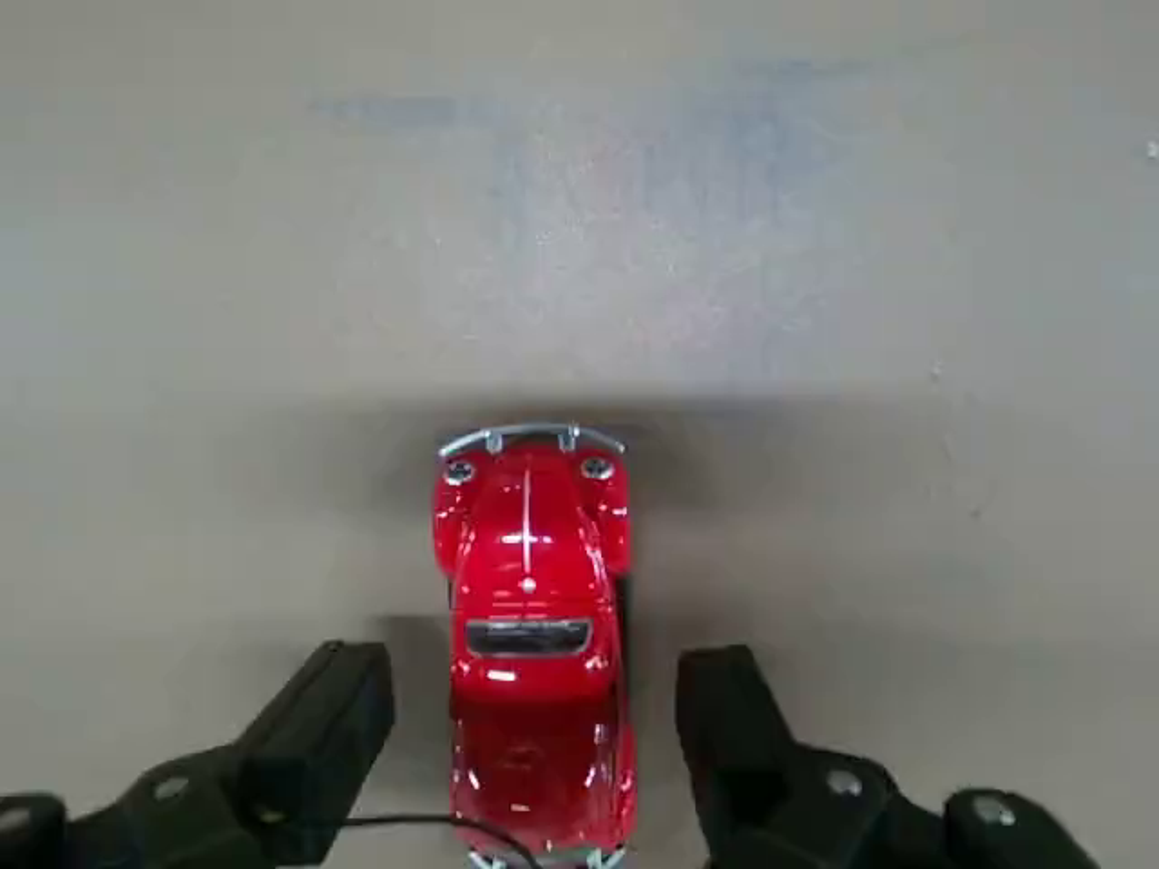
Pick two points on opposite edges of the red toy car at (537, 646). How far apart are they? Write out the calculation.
Physical size ≈ 3.5 cm
Endpoints: (450, 649), (624, 644)
Size in the image = √((624 - 450)² + (649 - 644)²) = 174 px
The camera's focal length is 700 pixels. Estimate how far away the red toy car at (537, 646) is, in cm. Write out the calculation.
Distance = focal length × physical size / size in the image = 700 × 3.5 / 174 = 14.1 cm
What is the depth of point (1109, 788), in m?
0.178
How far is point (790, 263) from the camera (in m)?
0.164
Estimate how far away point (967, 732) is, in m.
0.177
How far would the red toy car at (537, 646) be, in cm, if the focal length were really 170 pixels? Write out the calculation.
Distance = focal length × physical size / size in the image = 170 × 3.5 / 174 = 3.4 cm
